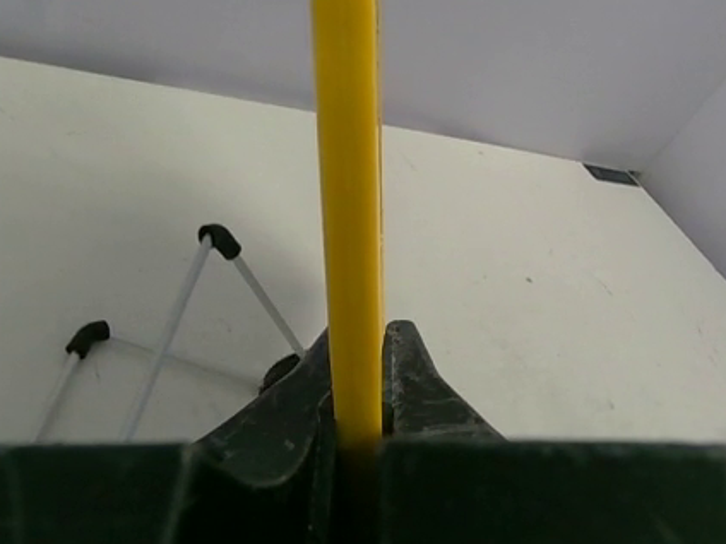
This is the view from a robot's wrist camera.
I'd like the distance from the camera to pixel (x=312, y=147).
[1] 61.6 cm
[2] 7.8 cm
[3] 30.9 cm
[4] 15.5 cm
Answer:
[1] 61.6 cm
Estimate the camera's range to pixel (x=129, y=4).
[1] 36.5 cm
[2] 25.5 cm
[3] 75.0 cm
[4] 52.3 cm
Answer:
[4] 52.3 cm
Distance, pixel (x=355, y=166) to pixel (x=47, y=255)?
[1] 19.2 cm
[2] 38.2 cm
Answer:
[2] 38.2 cm
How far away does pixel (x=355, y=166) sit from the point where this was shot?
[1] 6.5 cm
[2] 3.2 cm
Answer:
[1] 6.5 cm
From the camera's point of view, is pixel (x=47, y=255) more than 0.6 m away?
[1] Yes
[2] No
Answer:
[2] No
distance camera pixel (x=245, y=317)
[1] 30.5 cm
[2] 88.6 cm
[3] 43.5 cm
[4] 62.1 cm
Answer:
[3] 43.5 cm
